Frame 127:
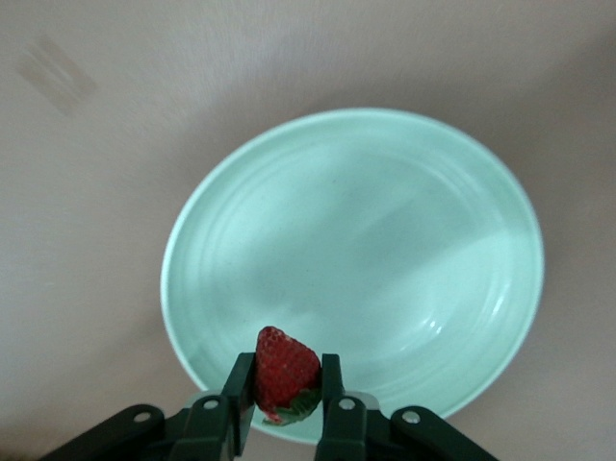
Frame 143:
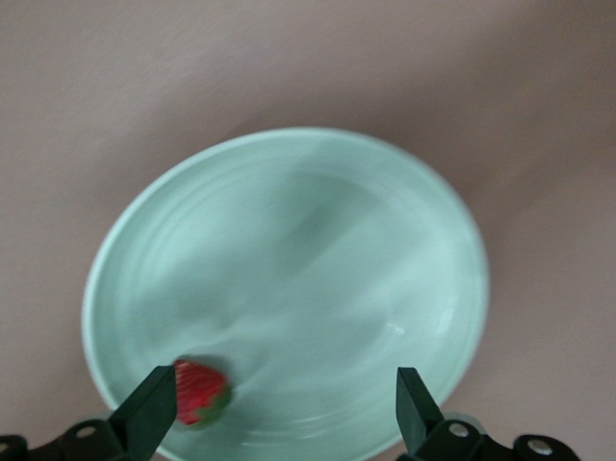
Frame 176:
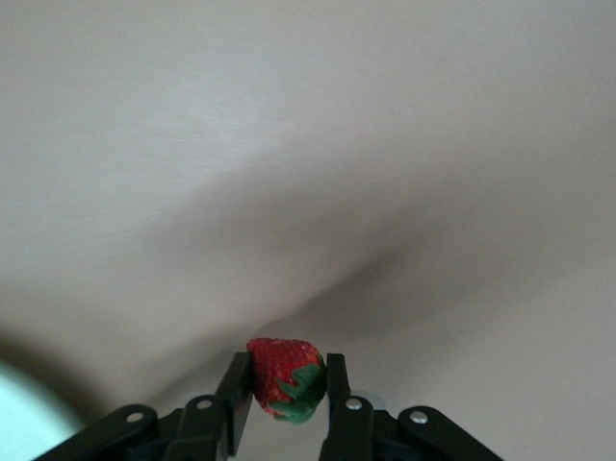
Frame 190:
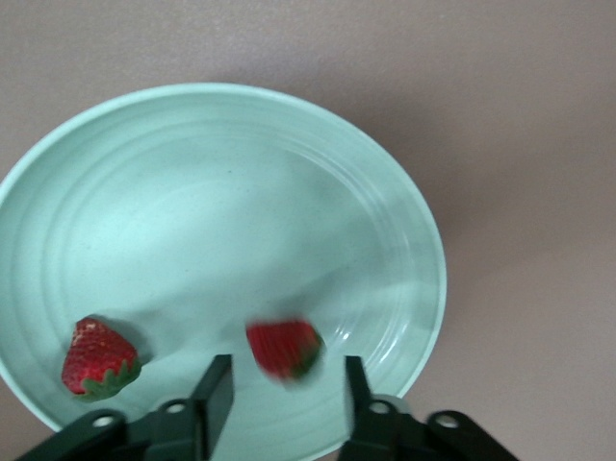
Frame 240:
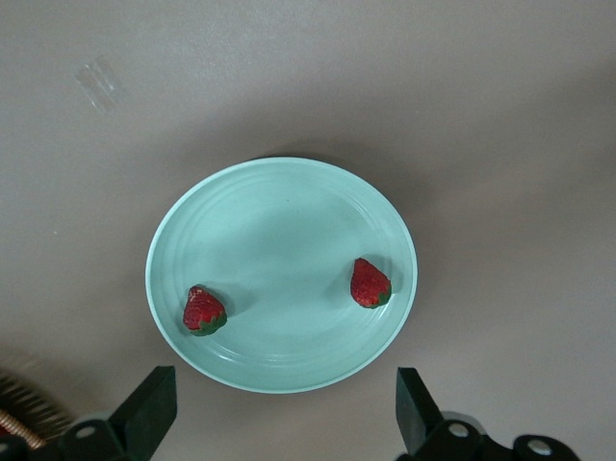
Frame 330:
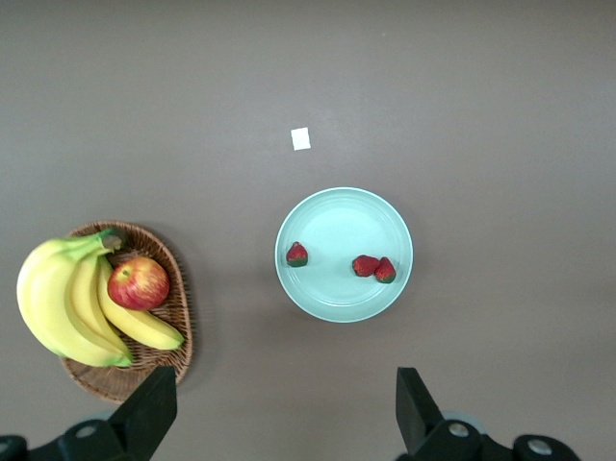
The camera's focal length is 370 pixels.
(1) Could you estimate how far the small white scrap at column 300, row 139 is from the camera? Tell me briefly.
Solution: 0.539 m.
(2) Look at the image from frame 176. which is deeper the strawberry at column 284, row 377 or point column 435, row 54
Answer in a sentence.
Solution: That's point column 435, row 54.
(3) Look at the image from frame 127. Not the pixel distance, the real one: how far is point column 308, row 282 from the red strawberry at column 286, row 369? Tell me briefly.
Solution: Looks like 0.076 m.
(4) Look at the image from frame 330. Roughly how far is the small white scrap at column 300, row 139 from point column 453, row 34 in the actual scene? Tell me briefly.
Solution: About 0.259 m, straight-line.
